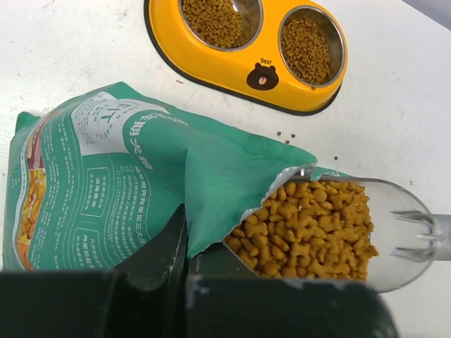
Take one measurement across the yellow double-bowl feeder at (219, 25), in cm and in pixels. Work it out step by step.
True size: about 35.2 cm
Edge pixels: (144, 0), (345, 67)
Size in pixels = sqrt((345 - 144)^2 + (67 - 0)^2) = 212 px
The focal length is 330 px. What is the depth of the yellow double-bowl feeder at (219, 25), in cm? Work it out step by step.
Depth = focal length * true size / size in pixels = 330 * 35.2 / 212 = 54.8 cm
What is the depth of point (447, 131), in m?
0.733
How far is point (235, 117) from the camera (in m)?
0.536
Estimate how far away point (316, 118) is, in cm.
59.8
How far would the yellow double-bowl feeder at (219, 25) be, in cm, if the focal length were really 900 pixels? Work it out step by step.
Depth = focal length * true size / size in pixels = 900 * 35.2 / 212 = 149.4 cm
